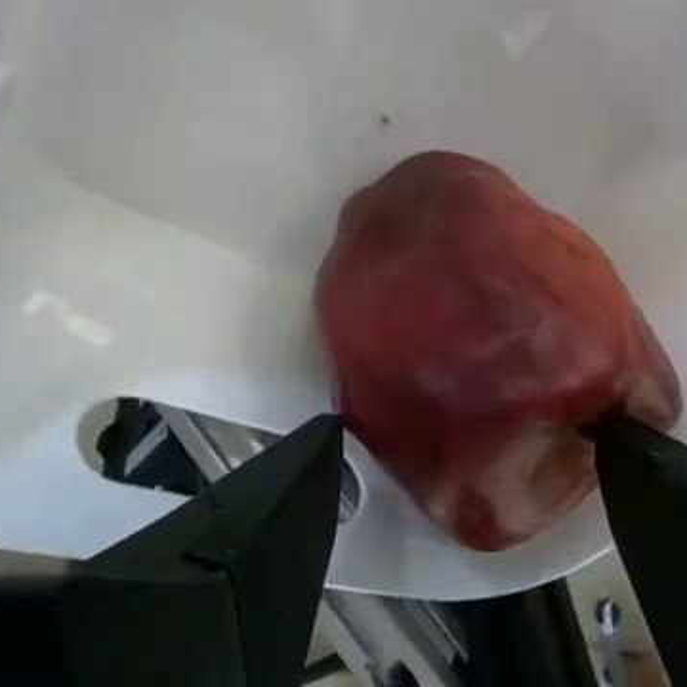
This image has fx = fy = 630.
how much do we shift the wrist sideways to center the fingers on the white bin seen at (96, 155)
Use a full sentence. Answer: Relative to the jaws, the side-to-side position of the white bin is 8.3 cm to the left.
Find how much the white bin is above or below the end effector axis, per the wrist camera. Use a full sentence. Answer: In the wrist view, the vertical jog that puts the tool tip in line with the white bin is 4.7 cm up.
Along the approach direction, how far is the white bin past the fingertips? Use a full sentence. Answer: For the fingertips to be even with the white bin, the arm must advance 4.4 cm.
